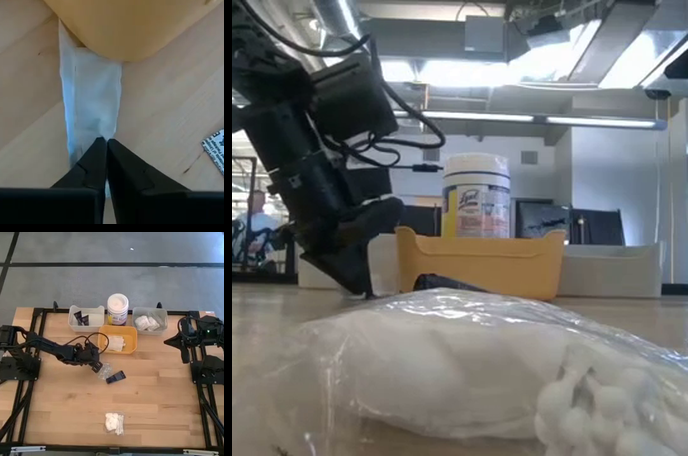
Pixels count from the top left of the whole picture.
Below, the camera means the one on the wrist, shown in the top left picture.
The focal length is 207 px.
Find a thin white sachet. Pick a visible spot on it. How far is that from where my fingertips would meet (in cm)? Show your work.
Where the fingertips would meet: at (104, 147), depth ≈ 11.0 cm
Thin white sachet: at (93, 97), depth ≈ 11.0 cm
Forward = object depth − fingertip depth = 11.0 − 11.0 = 0.0 cm
Right of the fingertips ≈ -0.6 cm
Down from the fingertips ≈ -2.6 cm
Total distance = √(forward² + right² + down²) = √(0.0² + (-0.6)² + (-2.6)²) = 2.7 cm
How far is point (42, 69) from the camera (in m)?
0.113
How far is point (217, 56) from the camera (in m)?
0.115
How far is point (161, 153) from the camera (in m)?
0.104
